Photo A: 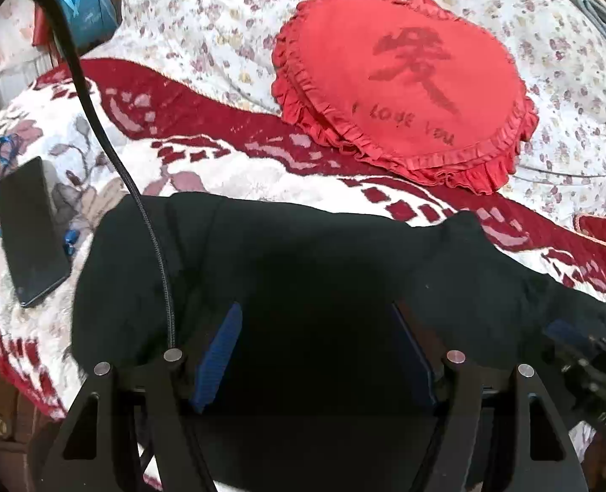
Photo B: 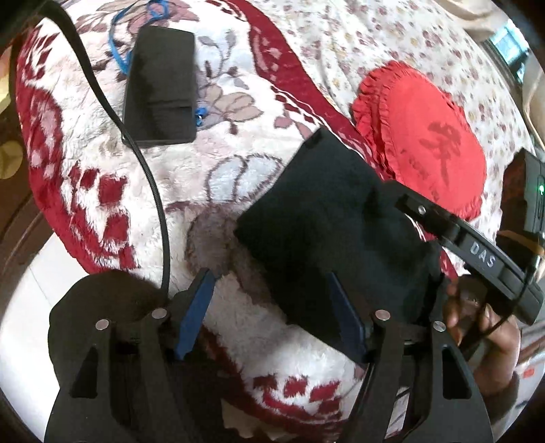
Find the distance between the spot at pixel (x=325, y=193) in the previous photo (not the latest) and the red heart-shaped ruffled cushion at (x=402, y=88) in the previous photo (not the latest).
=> 0.17 m or so.
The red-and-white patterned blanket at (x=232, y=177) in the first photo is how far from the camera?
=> Maybe 0.24 m.
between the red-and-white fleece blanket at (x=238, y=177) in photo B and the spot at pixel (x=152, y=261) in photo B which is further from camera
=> The red-and-white fleece blanket at (x=238, y=177) in photo B is farther.
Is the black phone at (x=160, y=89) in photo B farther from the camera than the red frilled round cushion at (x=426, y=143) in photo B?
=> No
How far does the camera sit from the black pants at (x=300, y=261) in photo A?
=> About 0.15 m.
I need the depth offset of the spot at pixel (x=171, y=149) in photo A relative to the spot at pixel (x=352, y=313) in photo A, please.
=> Just about 0.14 m.
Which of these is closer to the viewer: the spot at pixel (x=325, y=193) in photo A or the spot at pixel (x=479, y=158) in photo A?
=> Going with the spot at pixel (x=325, y=193) in photo A.
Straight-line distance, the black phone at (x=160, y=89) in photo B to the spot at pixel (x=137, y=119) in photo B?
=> Roughly 0.04 m.
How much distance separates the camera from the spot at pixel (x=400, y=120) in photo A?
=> It's about 0.27 m away.
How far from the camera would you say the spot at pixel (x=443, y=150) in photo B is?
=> Roughly 0.29 m.
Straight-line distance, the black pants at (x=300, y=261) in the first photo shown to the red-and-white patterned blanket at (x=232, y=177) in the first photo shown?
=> Close to 0.14 m.
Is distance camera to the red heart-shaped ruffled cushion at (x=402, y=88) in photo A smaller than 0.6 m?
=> Yes
